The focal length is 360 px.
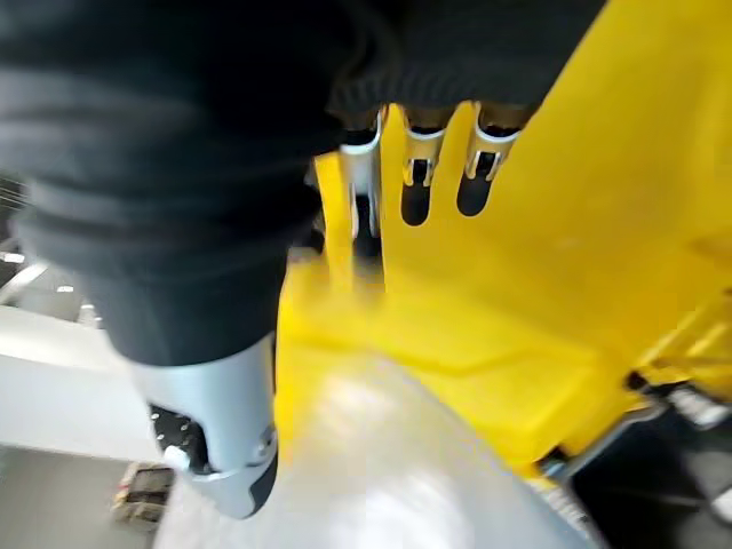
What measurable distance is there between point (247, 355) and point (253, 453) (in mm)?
31

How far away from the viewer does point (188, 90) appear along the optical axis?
0.041 m

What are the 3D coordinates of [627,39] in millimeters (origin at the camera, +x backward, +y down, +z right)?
(-163, -115, 127)

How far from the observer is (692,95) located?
176mm

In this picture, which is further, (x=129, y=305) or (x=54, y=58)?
(x=129, y=305)

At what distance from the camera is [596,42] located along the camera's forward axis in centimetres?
16.4

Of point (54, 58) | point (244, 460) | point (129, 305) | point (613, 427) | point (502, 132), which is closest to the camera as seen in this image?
point (54, 58)

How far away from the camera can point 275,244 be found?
0.063 metres

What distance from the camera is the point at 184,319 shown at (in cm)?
6.2

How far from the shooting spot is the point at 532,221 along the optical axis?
0.698ft

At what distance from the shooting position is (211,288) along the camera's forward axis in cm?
6.0

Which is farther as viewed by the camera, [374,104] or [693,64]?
[693,64]

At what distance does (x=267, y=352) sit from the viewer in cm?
7.7

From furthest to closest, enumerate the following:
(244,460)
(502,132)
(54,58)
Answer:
(502,132) > (244,460) > (54,58)

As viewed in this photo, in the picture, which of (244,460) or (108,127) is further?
(244,460)

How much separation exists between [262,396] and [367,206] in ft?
0.285

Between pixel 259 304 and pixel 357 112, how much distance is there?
0.041 m

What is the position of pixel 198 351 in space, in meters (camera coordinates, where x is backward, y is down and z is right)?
(-0.068, 0.012, -0.029)

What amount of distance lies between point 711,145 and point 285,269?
24.7 centimetres

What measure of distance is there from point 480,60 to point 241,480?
0.103 meters

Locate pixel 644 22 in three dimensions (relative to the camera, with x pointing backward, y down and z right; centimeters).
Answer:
(-16.0, -12.1, 13.3)

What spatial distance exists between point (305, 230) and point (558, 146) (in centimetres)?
18.3

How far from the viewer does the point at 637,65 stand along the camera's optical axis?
0.555ft
